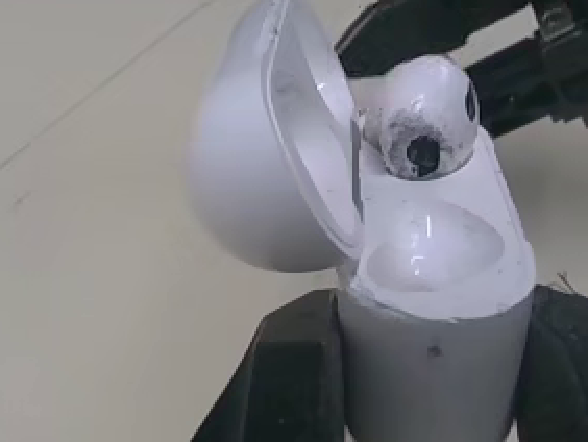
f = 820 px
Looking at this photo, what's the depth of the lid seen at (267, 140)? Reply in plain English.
The camera is 0.086 metres from the lid seen at (267, 140).
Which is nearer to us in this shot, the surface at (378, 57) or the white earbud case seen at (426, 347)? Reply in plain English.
The white earbud case seen at (426, 347), I think.
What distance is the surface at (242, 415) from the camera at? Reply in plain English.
About 0.070 metres from the camera.
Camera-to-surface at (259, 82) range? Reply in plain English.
The depth is 0.088 metres.
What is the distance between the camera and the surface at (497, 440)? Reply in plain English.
Roughly 0.088 metres.
